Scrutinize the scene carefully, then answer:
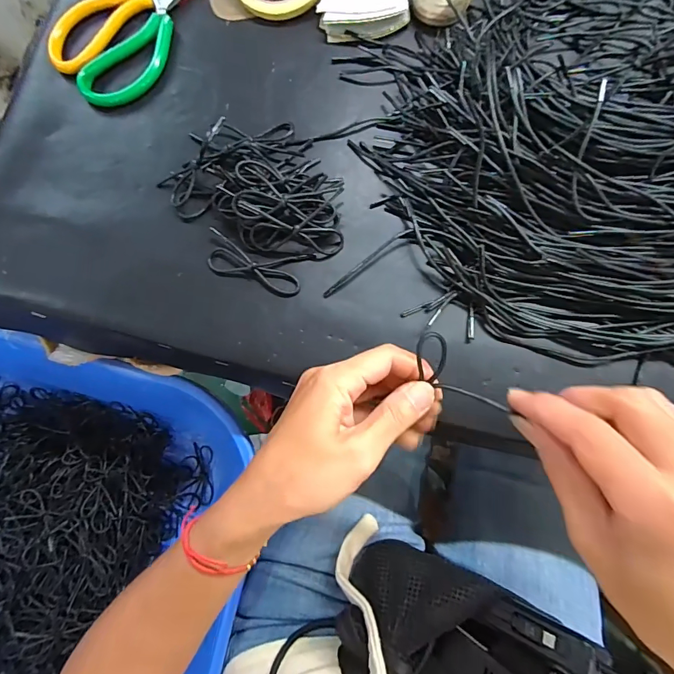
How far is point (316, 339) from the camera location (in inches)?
11.53

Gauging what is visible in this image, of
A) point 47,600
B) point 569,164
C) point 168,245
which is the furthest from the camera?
point 47,600

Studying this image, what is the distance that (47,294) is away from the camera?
306 millimetres

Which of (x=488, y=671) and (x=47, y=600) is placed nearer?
(x=488, y=671)

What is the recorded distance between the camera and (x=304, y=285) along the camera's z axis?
29.7 centimetres

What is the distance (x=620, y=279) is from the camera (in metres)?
0.282

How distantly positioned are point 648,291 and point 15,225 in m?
0.473

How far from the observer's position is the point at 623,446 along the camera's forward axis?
177 mm

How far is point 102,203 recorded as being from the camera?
12.19 inches

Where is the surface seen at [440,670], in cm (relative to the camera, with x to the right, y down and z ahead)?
(7.1, 23.5, 31.0)

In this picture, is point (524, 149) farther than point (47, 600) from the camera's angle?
No

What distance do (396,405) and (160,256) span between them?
0.707ft

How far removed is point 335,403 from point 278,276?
124mm

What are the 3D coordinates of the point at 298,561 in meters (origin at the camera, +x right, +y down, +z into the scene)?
(-0.038, 0.202, 0.378)

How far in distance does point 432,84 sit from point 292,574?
1.410 ft

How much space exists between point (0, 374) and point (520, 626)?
0.660 m

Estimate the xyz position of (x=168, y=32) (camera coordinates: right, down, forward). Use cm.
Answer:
(-14.6, -26.3, 31.8)

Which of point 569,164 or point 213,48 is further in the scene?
point 213,48

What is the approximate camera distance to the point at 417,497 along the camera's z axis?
0.445 meters

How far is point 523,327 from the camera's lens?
289 mm

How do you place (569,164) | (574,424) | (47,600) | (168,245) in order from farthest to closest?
1. (47,600)
2. (168,245)
3. (569,164)
4. (574,424)

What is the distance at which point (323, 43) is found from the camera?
32.2 cm
